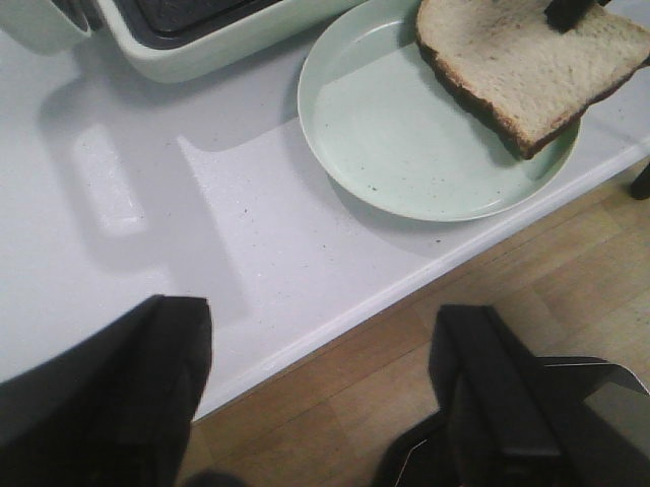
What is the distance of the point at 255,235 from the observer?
32.3 centimetres

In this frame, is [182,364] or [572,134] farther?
[572,134]

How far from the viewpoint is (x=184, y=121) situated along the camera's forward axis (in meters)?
0.359

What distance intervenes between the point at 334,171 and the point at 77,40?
161mm

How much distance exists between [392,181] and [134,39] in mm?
186

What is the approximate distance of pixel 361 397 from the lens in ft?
3.279

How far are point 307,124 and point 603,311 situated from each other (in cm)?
97.2

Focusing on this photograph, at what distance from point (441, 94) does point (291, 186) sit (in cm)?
12.4

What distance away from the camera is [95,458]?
74 mm

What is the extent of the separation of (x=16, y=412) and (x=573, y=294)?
3.804 ft

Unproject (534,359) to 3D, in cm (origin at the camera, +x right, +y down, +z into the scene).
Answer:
(3.8, 2.5, 9.0)

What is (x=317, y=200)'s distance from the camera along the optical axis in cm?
33.0

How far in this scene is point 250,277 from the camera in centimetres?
31.3

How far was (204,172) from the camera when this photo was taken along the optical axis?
343mm

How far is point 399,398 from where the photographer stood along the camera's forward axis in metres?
0.995

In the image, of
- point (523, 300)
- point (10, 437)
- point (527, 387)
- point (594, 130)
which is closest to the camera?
point (10, 437)

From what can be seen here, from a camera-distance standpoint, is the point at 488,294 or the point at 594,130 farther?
the point at 488,294

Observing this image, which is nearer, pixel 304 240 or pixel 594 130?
pixel 304 240

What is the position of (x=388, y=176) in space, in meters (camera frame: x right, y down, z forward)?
(0.041, -0.030, 0.328)

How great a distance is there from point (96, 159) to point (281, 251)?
150mm

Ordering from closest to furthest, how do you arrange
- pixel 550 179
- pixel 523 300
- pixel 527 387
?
1. pixel 527 387
2. pixel 550 179
3. pixel 523 300

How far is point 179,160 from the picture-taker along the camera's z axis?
347mm

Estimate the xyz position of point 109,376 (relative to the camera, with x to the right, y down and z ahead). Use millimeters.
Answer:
(-35, 25, 81)
